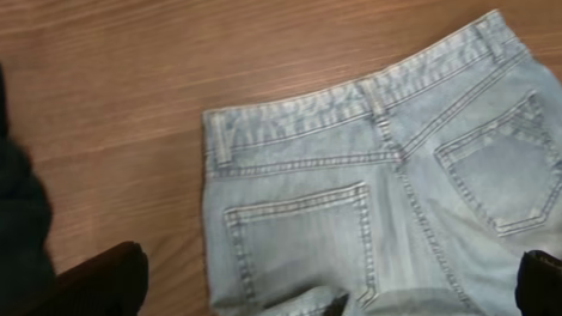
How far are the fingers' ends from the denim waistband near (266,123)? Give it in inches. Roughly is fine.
It measures 12 in.
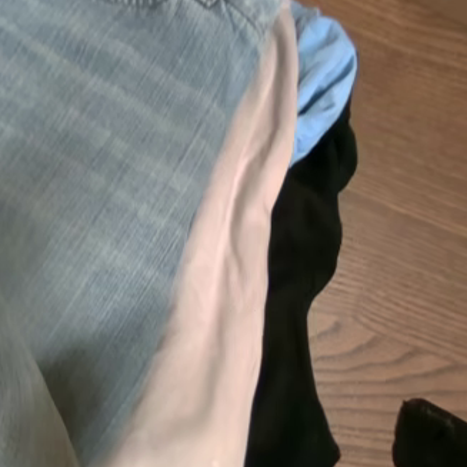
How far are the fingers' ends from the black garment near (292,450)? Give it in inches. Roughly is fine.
It measures 8 in.
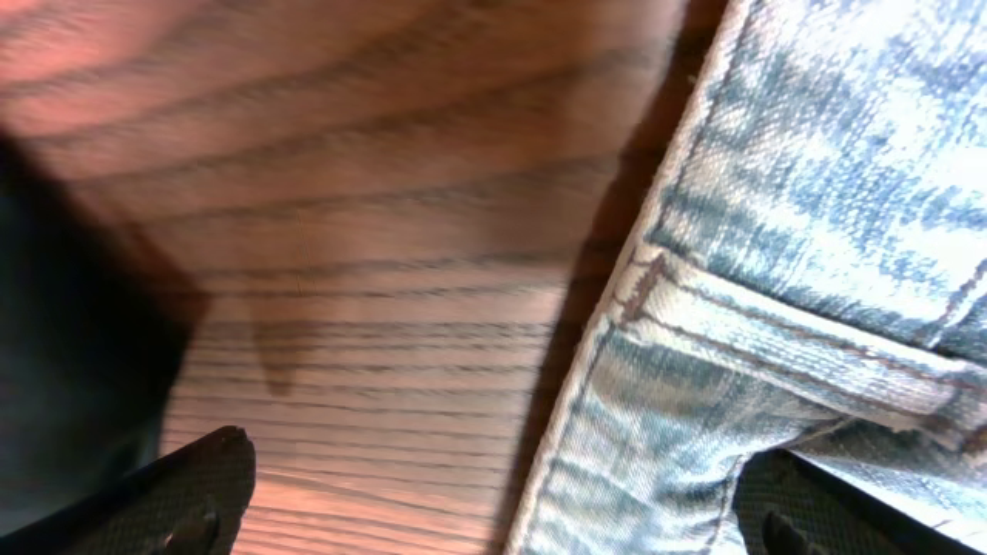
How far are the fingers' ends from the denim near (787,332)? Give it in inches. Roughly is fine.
It measures 2 in.
